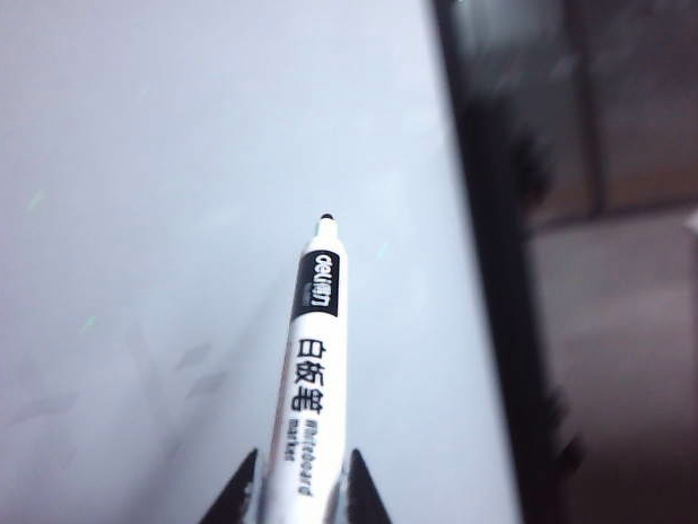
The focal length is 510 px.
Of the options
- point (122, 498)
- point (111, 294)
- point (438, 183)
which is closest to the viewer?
point (438, 183)

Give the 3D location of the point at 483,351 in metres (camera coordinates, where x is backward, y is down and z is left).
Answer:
(-0.390, 0.068, -0.103)

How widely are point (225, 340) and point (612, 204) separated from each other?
10.017 ft

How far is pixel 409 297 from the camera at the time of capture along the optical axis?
37.6 centimetres

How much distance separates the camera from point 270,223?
360 mm

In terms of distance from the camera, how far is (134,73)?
328 millimetres

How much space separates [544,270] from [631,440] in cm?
116.0

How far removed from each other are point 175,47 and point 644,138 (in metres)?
3.089

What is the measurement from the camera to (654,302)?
207.0 cm

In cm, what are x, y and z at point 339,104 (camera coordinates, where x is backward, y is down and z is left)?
(-32.8, -10.1, 0.6)

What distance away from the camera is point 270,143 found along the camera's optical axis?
34.0 centimetres

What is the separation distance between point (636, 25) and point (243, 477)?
320.8cm

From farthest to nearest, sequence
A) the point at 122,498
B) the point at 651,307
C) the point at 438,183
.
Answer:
the point at 651,307, the point at 122,498, the point at 438,183

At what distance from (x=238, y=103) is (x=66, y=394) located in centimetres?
28.4

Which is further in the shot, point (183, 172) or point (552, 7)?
point (552, 7)

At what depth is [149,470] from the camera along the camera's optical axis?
1.497 feet

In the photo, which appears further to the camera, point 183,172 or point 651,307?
point 651,307

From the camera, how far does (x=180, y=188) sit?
1.161 feet

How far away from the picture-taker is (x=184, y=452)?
1.463ft

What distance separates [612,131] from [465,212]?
2908mm

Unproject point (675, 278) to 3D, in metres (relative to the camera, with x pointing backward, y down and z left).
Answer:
(-2.205, 0.070, -1.406)

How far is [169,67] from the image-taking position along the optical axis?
32.5 cm

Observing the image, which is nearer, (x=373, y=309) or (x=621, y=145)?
(x=373, y=309)
